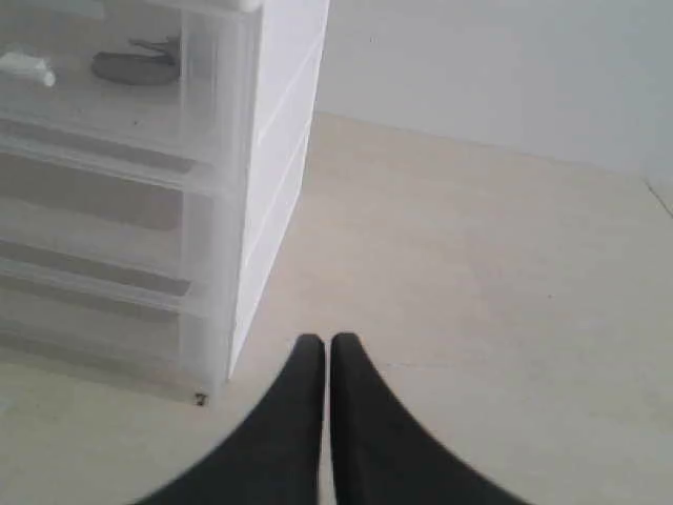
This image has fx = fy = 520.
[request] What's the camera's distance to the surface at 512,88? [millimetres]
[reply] 622 millimetres
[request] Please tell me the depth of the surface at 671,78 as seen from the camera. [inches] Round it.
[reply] 23 inches
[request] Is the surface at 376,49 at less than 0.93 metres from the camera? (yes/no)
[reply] Yes
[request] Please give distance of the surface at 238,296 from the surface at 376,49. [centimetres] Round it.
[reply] 43 centimetres
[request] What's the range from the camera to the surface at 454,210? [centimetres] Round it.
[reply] 52 centimetres
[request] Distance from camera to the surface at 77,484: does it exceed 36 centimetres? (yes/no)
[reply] No
